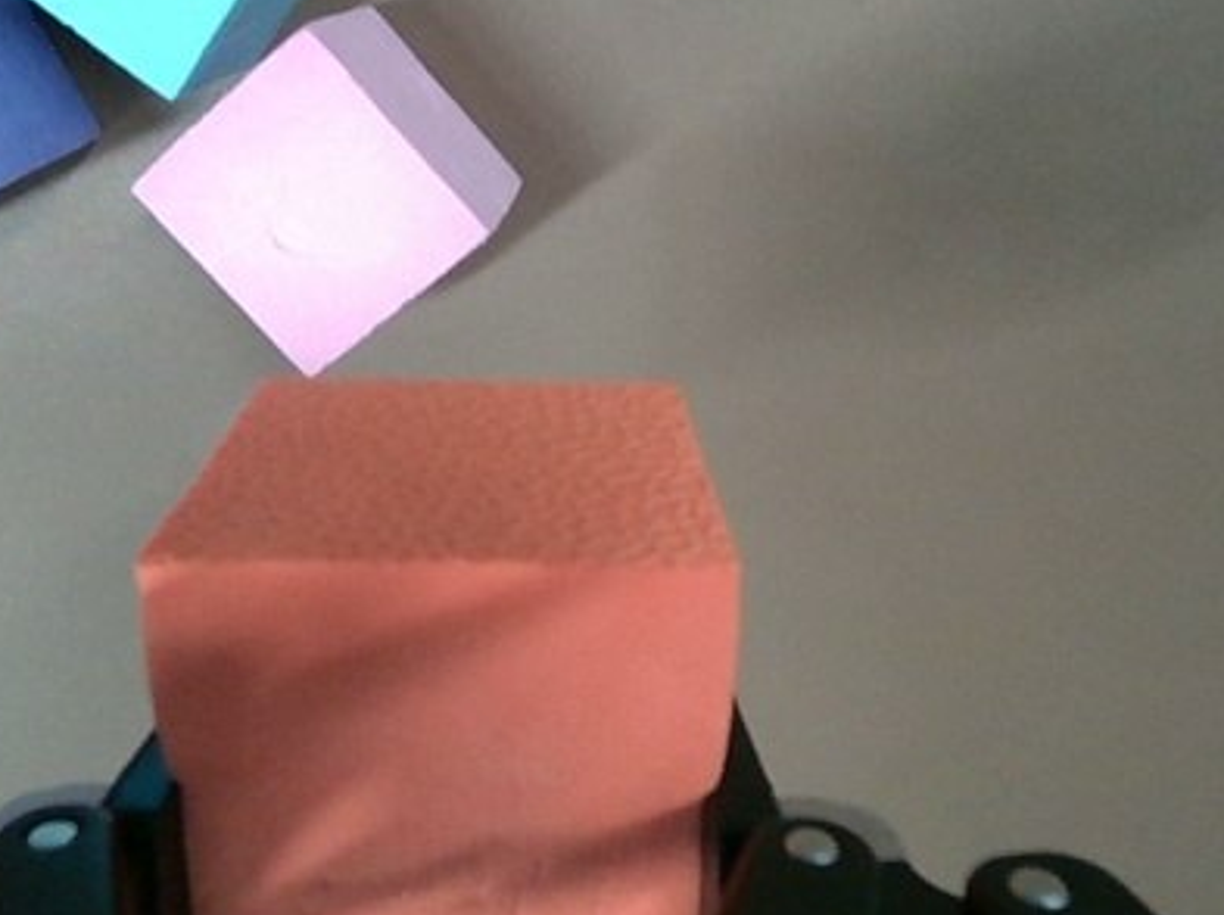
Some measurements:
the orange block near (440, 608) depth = 12.0 centimetres
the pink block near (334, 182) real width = 7.5 centimetres
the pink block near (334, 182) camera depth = 27.8 centimetres
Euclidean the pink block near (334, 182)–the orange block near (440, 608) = 17.3 centimetres
